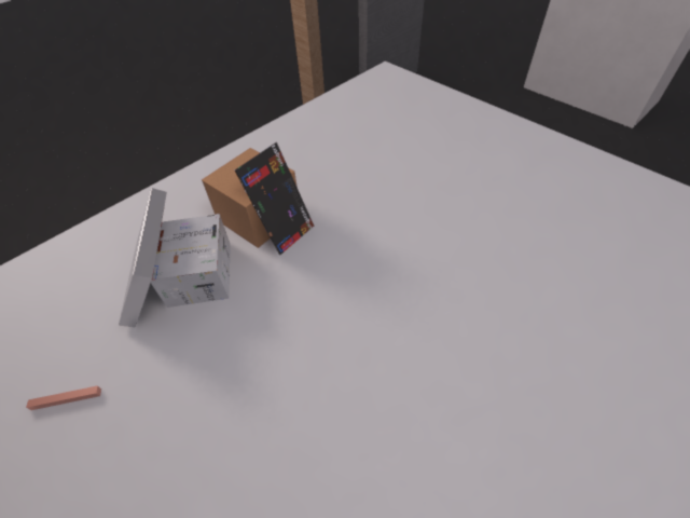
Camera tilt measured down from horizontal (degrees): 50°
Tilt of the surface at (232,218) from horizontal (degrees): 90°
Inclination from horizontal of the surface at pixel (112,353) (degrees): 0°
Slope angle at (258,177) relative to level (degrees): 68°
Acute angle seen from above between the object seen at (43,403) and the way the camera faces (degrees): 81°
